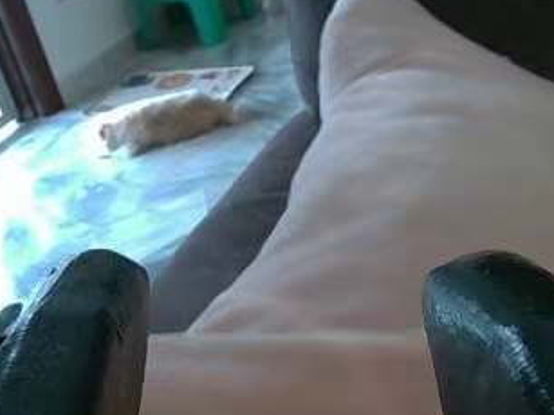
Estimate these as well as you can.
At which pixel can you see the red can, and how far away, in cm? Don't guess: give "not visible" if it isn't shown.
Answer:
not visible
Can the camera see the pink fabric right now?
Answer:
Yes.
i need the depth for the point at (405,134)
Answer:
31.1 centimeters.
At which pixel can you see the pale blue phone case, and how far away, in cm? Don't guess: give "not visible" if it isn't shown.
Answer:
not visible
